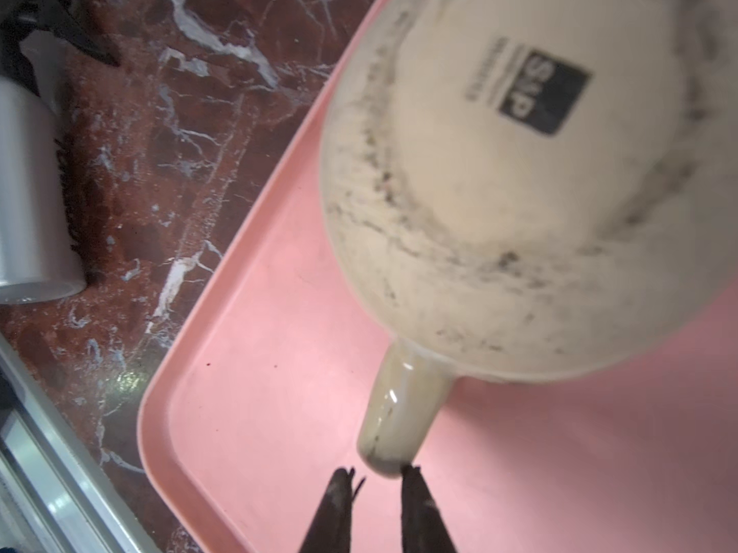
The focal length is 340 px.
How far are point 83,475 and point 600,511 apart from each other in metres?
0.273

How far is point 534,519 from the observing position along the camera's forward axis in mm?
132

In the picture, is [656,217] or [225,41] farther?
[225,41]

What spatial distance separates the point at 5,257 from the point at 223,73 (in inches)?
5.61

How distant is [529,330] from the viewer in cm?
6.0

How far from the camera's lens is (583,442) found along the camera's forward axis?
5.06 inches

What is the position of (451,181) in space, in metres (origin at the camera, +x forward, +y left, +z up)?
(0.060, -0.014, 0.015)

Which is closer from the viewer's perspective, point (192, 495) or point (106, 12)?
point (192, 495)

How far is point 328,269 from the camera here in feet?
0.538

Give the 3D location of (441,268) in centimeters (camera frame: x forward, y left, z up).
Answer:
(6.2, -1.3, 0.1)

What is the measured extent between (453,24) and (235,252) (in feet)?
0.442

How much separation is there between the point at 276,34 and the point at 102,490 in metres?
0.262

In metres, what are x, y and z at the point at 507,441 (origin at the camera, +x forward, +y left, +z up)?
(0.136, -0.055, -0.062)

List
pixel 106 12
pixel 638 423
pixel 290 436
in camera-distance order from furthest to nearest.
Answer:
1. pixel 106 12
2. pixel 290 436
3. pixel 638 423

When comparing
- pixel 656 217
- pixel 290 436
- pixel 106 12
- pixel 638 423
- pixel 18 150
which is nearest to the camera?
pixel 656 217

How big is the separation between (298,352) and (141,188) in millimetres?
134

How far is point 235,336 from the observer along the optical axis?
0.177m

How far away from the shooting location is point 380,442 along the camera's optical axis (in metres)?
0.089

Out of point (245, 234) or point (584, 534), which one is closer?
point (584, 534)

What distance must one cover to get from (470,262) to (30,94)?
0.273 m

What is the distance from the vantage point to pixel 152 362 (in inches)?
7.72

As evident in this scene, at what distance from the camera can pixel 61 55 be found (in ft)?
0.753

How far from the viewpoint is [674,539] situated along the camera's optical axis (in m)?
0.119
